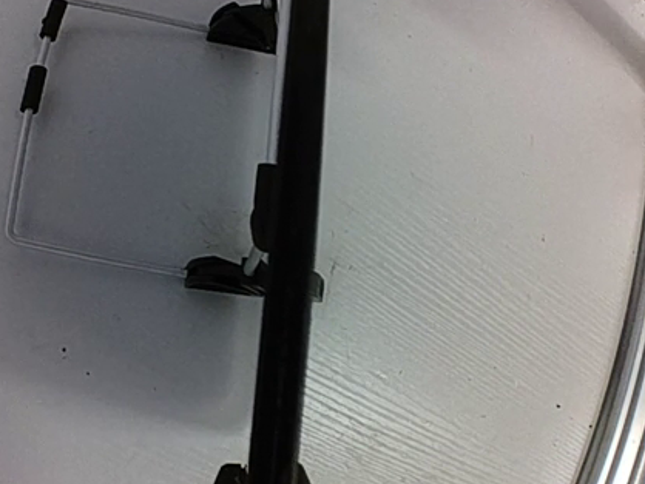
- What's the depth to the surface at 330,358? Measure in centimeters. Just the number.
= 29.0
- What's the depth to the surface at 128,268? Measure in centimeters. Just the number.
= 26.1
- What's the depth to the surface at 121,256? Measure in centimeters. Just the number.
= 26.0
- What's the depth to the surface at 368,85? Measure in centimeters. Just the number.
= 34.5
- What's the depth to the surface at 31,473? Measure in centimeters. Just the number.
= 21.7
